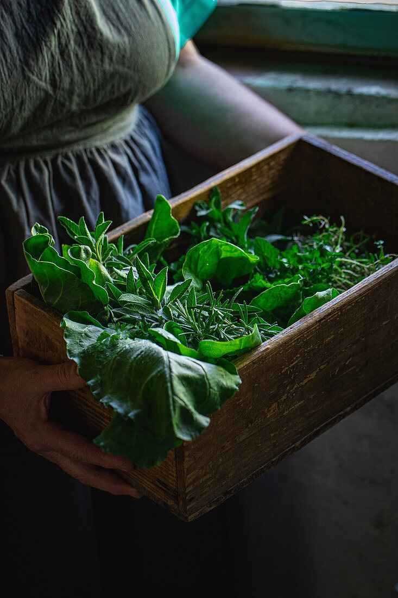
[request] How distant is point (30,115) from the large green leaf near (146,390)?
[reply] around 41.2 centimetres
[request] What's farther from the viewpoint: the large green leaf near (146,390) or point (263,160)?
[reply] point (263,160)
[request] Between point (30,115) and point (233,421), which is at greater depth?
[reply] point (30,115)
